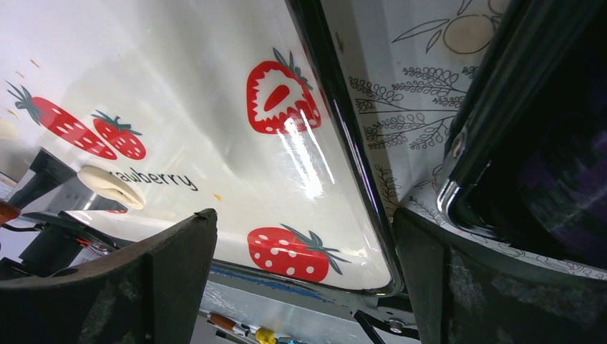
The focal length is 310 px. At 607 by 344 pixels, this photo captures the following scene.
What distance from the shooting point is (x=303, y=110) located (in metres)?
0.114

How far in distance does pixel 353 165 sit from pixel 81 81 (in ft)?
0.451

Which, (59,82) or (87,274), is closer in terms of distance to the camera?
(87,274)

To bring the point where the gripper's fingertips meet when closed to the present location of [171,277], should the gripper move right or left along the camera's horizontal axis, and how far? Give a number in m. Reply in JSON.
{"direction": "left", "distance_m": 0.043}

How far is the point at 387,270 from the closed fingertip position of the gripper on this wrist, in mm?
76

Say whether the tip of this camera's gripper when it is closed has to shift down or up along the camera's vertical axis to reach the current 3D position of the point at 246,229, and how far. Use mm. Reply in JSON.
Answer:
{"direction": "down", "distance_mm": 22}

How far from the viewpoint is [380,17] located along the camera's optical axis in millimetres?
82

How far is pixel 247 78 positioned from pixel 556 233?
9.8 centimetres

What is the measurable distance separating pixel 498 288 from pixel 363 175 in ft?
0.217

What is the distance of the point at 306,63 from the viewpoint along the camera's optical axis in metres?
0.097

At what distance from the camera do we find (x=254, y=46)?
0.327 ft

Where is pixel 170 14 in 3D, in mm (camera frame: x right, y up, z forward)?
(-45, 53, 102)

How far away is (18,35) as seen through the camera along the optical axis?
0.448 feet

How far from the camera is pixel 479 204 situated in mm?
71

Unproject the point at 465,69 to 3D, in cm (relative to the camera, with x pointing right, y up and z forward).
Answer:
(4.4, 2.9, 8.5)

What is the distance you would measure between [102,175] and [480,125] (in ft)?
0.862

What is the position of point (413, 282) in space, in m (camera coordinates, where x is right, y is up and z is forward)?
(0.042, -0.042, 0.121)

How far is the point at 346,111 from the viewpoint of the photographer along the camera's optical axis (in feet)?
0.346

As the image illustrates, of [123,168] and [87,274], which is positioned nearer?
[87,274]

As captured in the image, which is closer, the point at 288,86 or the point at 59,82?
the point at 288,86

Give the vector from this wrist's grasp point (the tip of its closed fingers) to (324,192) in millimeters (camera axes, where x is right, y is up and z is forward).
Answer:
(10, 10, 5)

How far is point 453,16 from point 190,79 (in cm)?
9.5

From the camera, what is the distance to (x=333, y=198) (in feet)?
0.509

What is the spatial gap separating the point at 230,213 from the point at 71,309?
0.519ft

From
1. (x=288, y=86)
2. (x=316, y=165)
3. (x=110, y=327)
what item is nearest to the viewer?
(x=110, y=327)

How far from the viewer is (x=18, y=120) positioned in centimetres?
21.2

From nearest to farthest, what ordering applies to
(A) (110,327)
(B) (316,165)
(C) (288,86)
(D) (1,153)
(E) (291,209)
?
(A) (110,327) < (C) (288,86) < (B) (316,165) < (E) (291,209) < (D) (1,153)
